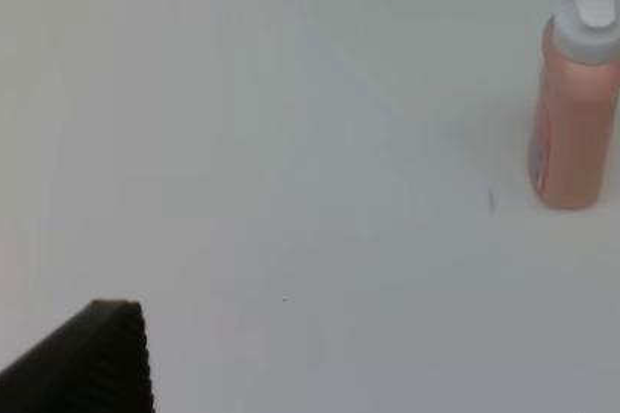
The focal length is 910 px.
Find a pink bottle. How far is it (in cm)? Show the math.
Position in the image: (581, 105)
Edges: (538, 94), (616, 104)
Size in the image = √((616 - 538)² + (104 - 94)²) = 79 px
Actual size ≈ 3.2 cm
Distance from the camera = focal length · actual size / size in the image = 910 · 3.2 / 79 = 36.9 cm
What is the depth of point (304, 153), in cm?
45.0
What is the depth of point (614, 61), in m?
0.349
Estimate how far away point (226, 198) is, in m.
0.435
